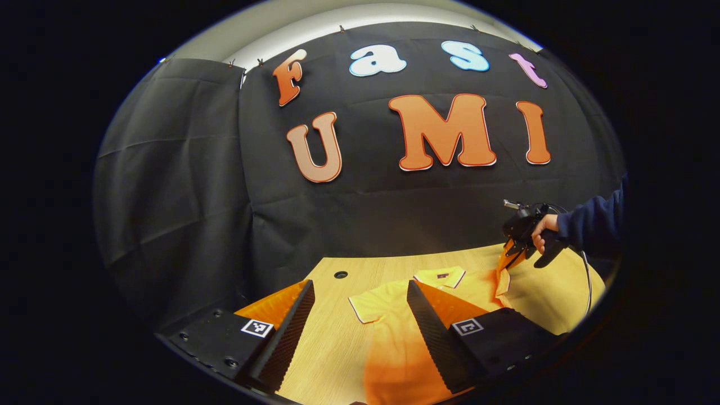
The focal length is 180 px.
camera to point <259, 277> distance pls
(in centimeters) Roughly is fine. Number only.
78
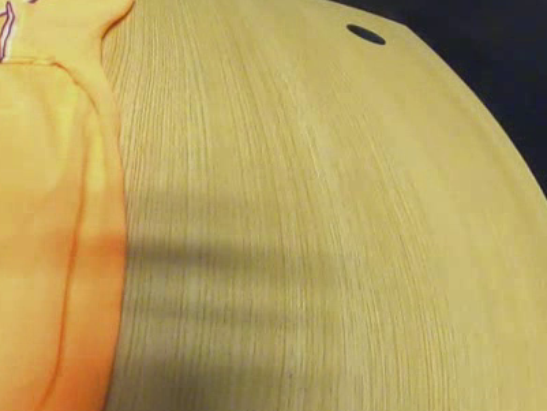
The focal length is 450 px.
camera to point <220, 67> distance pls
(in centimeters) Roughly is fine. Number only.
35
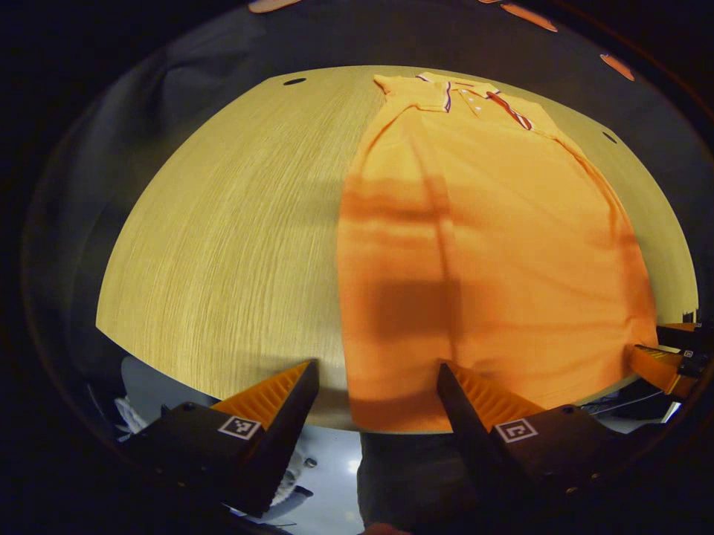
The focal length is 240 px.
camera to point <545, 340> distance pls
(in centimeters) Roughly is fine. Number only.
13
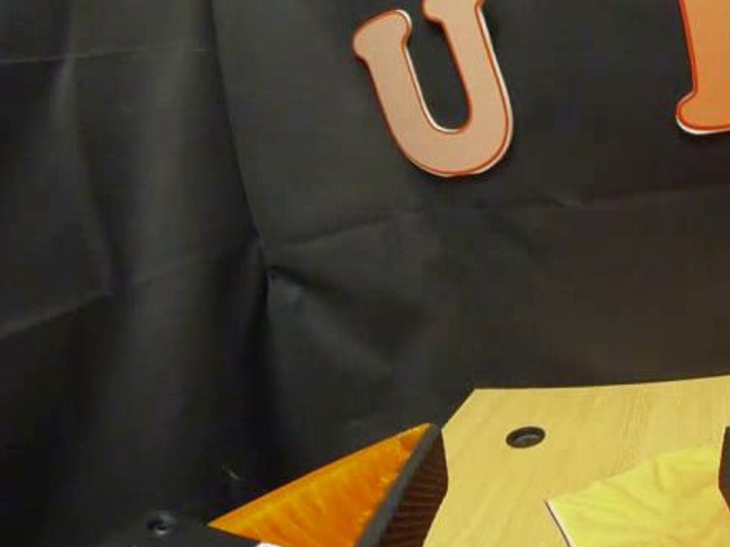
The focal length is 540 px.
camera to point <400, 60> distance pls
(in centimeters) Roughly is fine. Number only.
74
